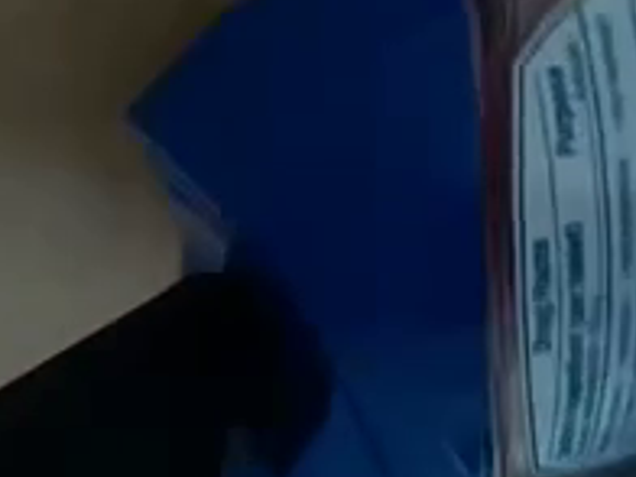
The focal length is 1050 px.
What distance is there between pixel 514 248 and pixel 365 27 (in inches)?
0.97

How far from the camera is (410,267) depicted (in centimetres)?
9.8

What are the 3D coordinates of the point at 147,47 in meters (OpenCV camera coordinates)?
(-0.020, -0.023, 0.128)

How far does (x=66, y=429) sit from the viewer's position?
0.073 metres

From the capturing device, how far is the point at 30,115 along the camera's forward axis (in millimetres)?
126

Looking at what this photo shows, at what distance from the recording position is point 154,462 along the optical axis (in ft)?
0.275

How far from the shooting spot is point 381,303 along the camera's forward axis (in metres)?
0.099

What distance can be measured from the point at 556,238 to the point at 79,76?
61 millimetres

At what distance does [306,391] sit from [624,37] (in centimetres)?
4.5

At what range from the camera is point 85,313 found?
0.145m

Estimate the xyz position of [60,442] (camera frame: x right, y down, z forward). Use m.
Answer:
(-0.016, 0.013, 0.071)

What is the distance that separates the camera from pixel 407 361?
100mm

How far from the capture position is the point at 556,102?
94 mm

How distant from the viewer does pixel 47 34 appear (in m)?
0.121

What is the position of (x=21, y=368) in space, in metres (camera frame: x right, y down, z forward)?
(-0.038, 0.017, 0.145)

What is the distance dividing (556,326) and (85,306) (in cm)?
6.9

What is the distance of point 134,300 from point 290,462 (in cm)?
5.1
